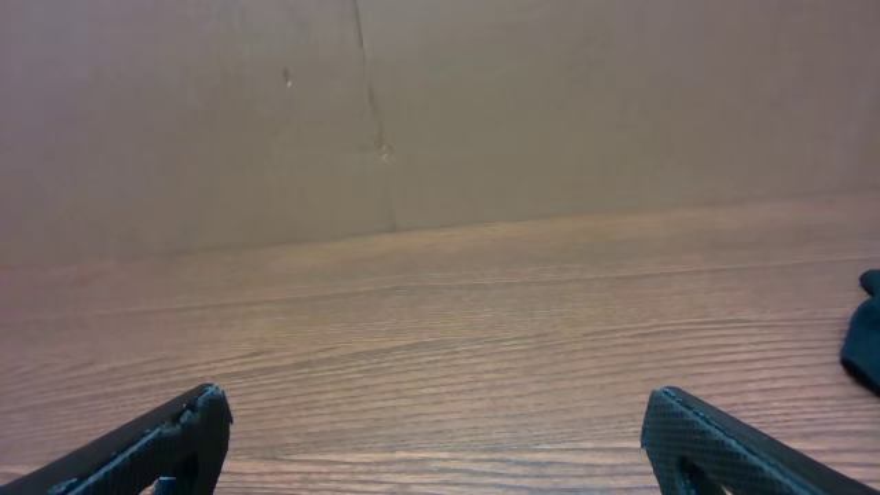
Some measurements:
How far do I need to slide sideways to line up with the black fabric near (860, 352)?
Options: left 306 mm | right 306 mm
right 306 mm
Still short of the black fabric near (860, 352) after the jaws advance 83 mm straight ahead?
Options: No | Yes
Yes
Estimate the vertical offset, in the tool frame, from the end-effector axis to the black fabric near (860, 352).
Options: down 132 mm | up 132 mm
down 132 mm
